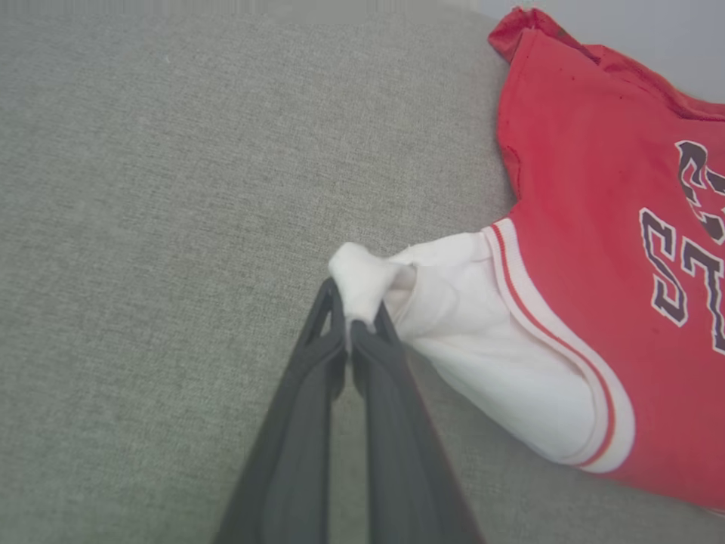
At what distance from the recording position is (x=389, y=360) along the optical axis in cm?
7.4

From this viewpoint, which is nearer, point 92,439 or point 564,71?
point 92,439

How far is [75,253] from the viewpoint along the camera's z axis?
0.15 metres

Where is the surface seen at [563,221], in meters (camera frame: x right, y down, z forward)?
(0.110, -0.028, 0.200)

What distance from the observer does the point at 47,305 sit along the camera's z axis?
0.465 ft

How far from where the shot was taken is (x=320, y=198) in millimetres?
184

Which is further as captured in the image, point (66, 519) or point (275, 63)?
point (275, 63)

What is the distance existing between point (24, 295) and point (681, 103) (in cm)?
47.3

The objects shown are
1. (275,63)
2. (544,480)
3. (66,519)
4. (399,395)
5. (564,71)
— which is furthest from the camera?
(564,71)

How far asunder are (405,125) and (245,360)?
6.42 inches

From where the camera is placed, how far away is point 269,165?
0.616 feet

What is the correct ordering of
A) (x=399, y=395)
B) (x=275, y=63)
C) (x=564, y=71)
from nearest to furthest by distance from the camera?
(x=399, y=395)
(x=275, y=63)
(x=564, y=71)

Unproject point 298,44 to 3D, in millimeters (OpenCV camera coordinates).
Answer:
(-44, -156, 244)

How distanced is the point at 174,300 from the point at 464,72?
9.97 inches

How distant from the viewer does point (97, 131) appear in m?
0.18

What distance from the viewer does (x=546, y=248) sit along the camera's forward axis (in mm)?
187

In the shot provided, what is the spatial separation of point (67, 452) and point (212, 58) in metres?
0.22

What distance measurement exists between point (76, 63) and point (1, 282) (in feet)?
0.45

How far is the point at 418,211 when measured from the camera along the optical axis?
7.55 inches

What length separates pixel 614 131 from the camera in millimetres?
256

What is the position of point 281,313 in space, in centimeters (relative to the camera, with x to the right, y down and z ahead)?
(-3.5, 1.7, 15.7)

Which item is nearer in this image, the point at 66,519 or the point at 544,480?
the point at 66,519

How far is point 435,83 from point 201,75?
15.3cm
